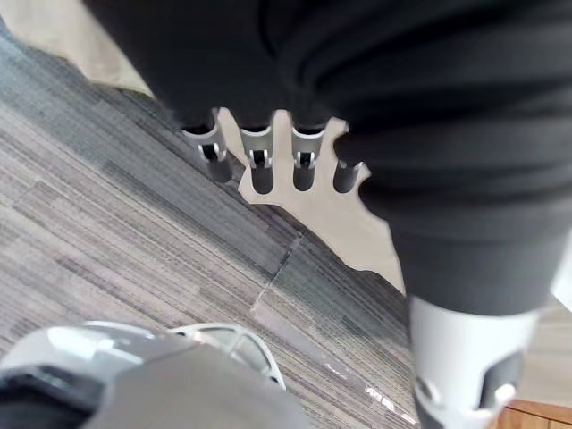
Are the camera and the point at x=142, y=402 separated by more than 8 inches?
A: No
B: Yes
A: No
Are the camera and the point at x=300, y=315 separated by more than 30 inches?
A: Yes
B: No
B: No
Are the camera and the point at x=158, y=314 separated by more than 42 inches?
A: No
B: Yes
A: No
Are the camera and the point at x=316, y=42 separated by more than 3 inches?
A: No
B: Yes
A: No
